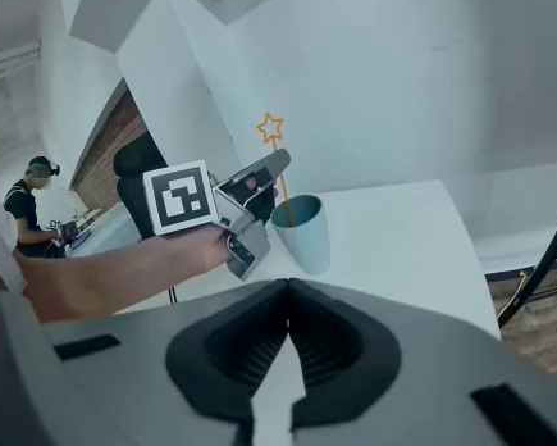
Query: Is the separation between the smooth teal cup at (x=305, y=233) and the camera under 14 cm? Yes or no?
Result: No.
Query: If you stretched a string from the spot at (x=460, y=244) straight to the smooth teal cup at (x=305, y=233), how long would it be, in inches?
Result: 10.0 in.
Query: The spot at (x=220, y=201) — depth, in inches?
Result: 7.8 in.
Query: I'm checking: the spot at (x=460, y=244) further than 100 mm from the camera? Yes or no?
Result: Yes.
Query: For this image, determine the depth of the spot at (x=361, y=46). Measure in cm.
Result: 35.0 cm.
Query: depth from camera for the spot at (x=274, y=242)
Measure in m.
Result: 0.437 m.
